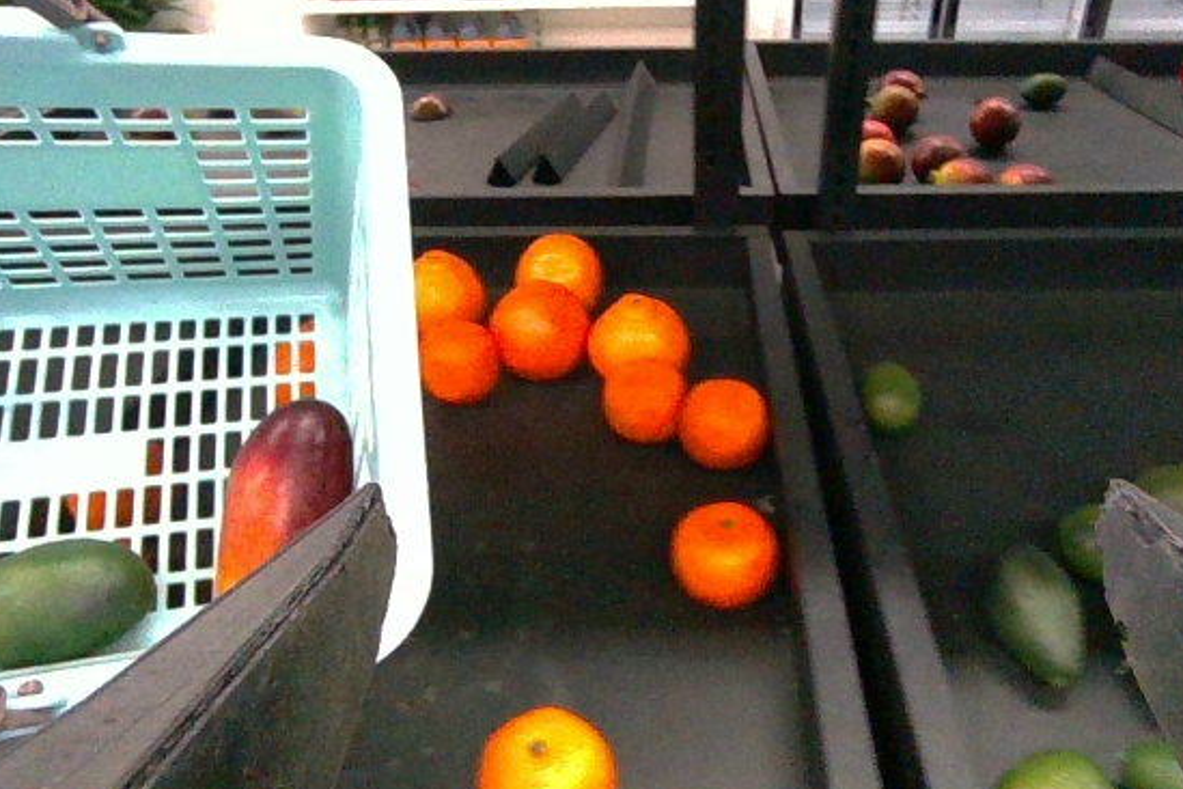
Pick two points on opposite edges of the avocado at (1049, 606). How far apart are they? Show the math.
Physical span ≈ 6.3 cm
Edges: (1008, 648), (1072, 584)
Apparent span = √((1072 − 1008)² + (648 − 584)²) = 91 px
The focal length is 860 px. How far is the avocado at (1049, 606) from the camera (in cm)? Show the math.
Depth = focal length × physical span / apparent span = 860 × 6.3 / 91 = 59.5 cm
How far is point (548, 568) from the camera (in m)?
0.642
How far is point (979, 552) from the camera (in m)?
0.668
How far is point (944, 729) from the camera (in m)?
0.478
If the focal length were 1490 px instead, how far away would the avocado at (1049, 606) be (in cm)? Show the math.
Depth = focal length × physical span / apparent span = 1490 × 6.3 / 91 = 103.2 cm
